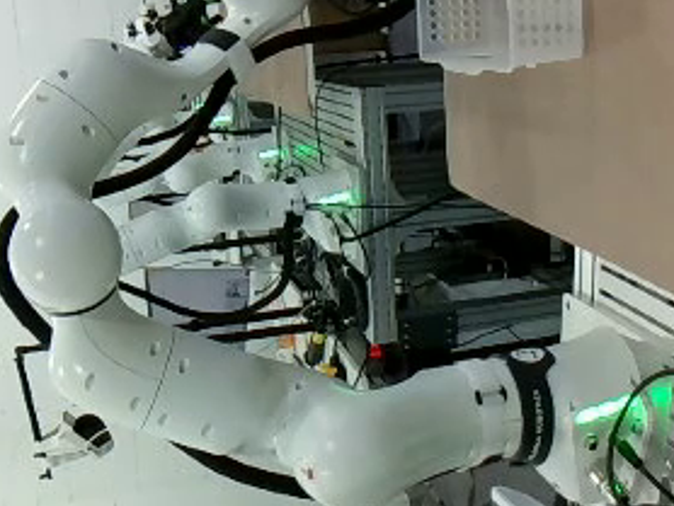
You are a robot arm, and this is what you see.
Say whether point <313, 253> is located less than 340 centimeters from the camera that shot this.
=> yes
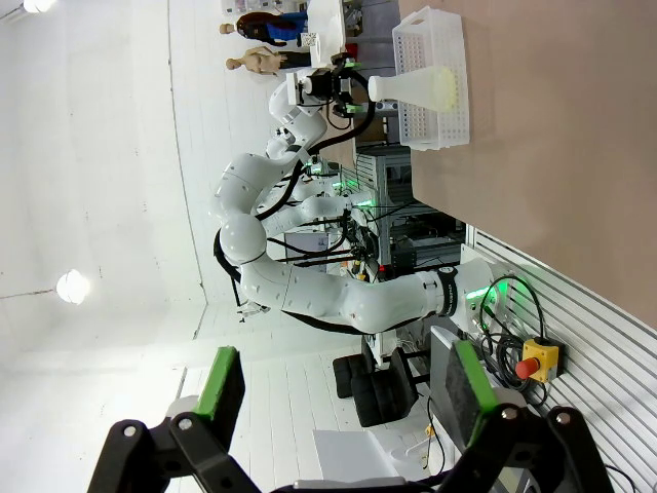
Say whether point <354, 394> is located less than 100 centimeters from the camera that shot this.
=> no
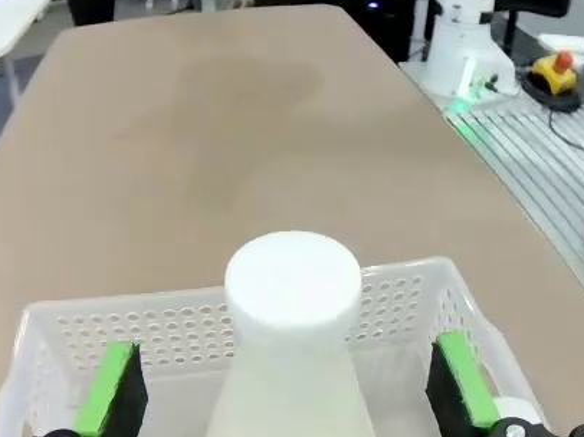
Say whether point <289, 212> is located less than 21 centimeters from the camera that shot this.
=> no
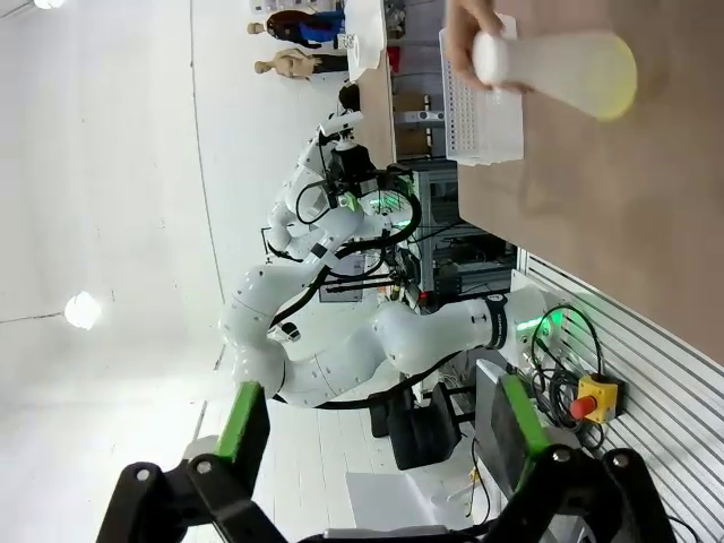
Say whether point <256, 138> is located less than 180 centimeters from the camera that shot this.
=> no
